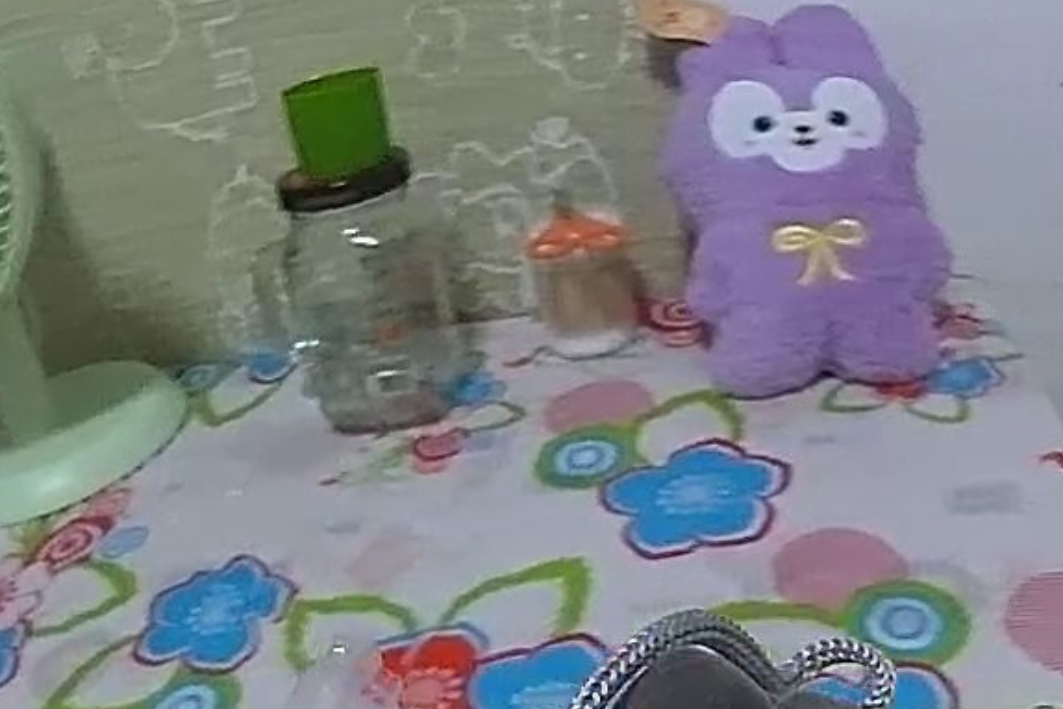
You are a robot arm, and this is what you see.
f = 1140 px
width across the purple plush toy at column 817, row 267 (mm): 122
